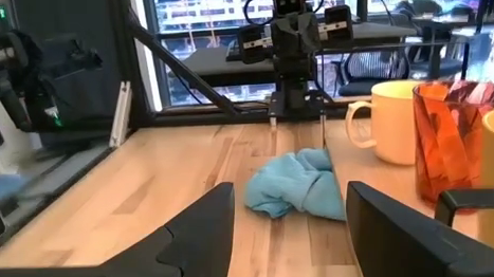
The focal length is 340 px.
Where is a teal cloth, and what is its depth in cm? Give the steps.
Position in the image: (292, 184)
Opposite edges: (248, 181), (336, 185)
Size in the image = sqrt((336 - 248)^2 + (185 - 181)^2) = 88 px
Physical size ≈ 11.2 cm
Distance from the camera = focal length * physical size / size in the image = 340 * 11.2 / 88 = 43.3 cm
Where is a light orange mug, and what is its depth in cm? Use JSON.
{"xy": [390, 105], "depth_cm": 41.9}
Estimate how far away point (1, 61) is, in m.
0.659
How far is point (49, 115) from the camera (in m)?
0.811
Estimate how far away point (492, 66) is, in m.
2.882
